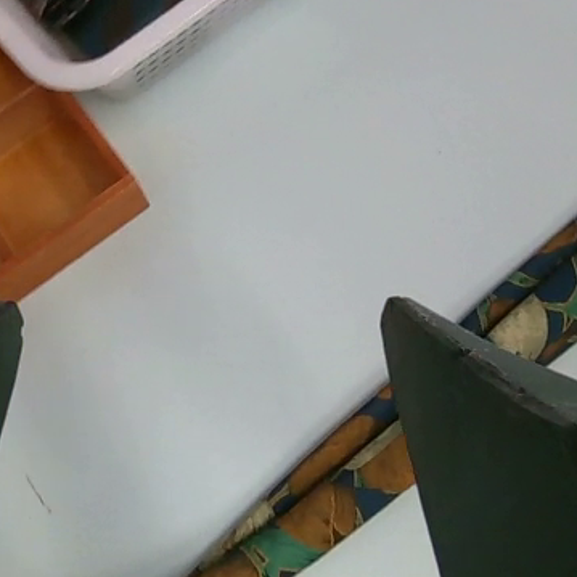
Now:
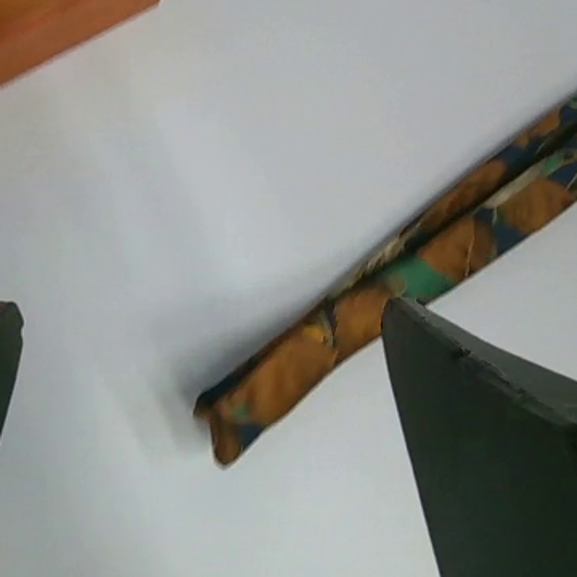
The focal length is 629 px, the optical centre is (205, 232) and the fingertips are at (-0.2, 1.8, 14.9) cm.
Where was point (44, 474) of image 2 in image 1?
out of view
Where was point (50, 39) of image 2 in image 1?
[56, 256]
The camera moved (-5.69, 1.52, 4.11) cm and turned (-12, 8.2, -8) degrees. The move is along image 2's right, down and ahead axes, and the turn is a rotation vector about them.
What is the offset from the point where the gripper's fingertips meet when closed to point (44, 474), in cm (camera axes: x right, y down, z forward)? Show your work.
In image 1: out of view, so can't triangulate
Estimated depth: about 31.5 cm
Right of the camera: about -8.2 cm
Down from the camera: about 12.3 cm
From the fingertips = (right, down, depth) - fingertips = (-8.2, 12.3, 31.5) - (-0.2, 1.8, 14.9) = (-8.0, 10.5, 16.6) cm
Between the fingers? no
